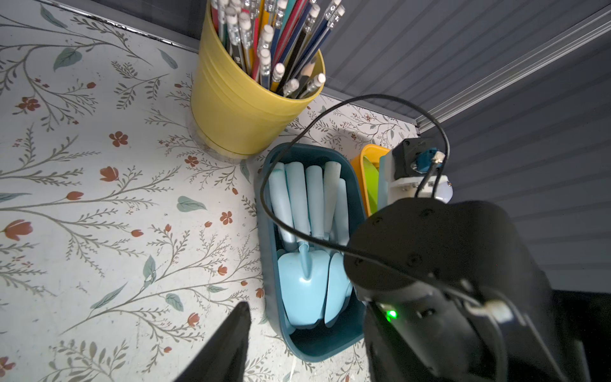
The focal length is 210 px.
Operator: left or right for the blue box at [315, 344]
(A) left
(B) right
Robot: B
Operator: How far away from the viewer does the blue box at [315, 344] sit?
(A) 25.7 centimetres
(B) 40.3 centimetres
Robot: A
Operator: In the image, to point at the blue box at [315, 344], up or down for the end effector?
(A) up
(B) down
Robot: B
